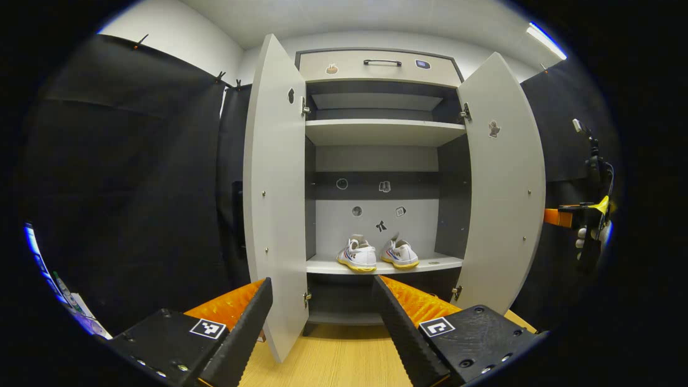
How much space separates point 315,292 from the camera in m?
0.634

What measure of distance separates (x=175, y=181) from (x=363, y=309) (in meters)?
0.920

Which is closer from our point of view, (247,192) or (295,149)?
(247,192)

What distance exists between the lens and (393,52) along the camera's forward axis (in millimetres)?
467

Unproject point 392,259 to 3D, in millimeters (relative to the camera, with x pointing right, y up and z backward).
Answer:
(130, -196, -494)

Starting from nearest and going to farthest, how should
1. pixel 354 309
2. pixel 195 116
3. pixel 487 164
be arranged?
pixel 487 164 < pixel 354 309 < pixel 195 116

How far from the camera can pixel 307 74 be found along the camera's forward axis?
1.556 feet

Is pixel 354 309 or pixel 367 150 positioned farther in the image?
pixel 367 150

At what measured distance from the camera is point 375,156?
71.1 cm

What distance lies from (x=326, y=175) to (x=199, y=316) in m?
0.668

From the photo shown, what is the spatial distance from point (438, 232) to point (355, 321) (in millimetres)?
459

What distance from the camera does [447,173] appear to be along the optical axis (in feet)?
2.074

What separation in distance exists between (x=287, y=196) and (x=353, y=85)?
42.5 cm

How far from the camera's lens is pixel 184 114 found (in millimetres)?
634

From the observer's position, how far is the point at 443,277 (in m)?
0.555

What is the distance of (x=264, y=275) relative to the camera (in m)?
0.251

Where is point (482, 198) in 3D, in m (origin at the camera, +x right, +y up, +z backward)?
(0.352, -0.014, -0.419)

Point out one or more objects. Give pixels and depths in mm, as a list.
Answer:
- shoe cabinet (382,66): 474 mm
